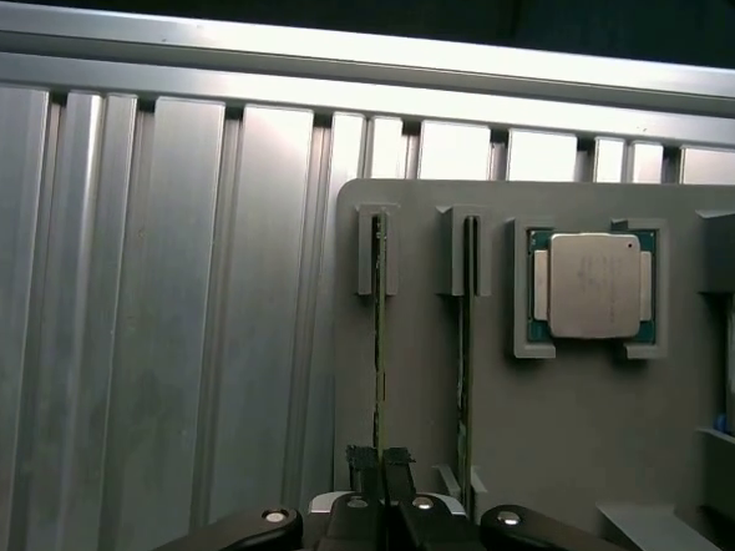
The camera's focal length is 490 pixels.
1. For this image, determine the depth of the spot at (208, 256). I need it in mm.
215
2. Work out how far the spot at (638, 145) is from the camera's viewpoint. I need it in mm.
226
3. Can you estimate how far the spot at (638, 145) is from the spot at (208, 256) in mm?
202
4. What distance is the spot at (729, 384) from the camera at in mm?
212
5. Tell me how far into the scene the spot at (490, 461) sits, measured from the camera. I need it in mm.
214
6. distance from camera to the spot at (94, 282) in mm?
213
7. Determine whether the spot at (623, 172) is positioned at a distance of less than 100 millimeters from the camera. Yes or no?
No
